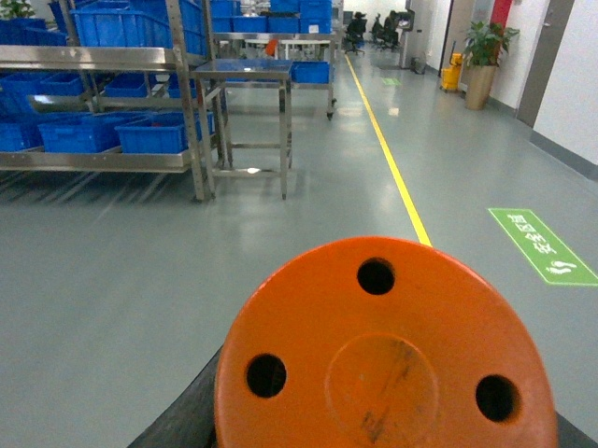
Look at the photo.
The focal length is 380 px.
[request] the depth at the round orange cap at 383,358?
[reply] 7.5 cm
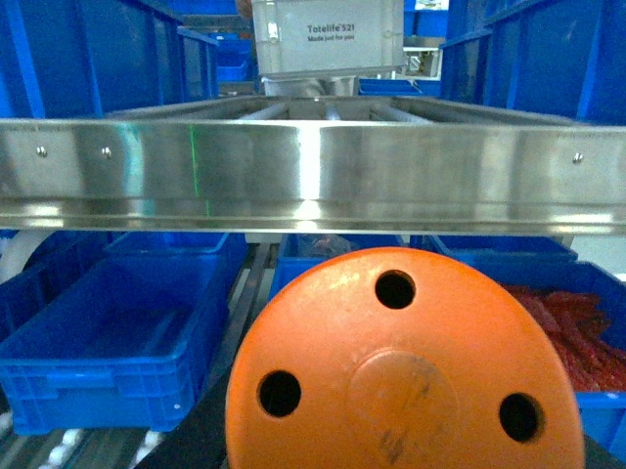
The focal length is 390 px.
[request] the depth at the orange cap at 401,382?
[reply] 6.9 cm
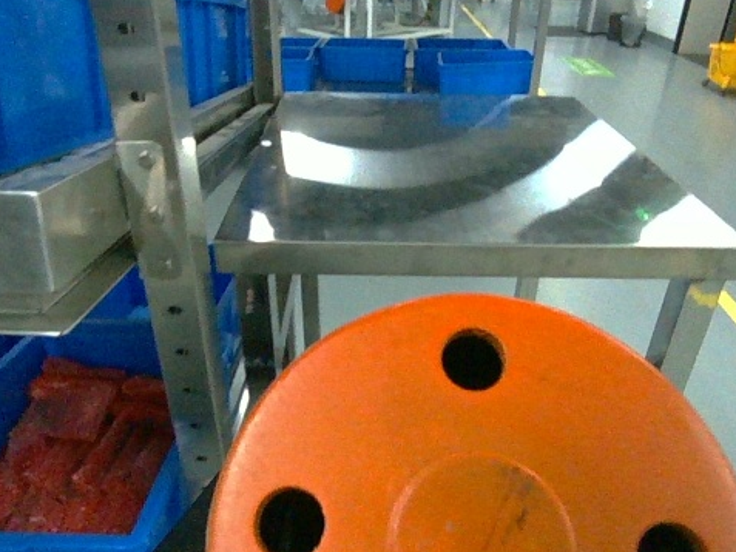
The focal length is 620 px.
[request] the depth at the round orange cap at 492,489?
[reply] 7.2 cm
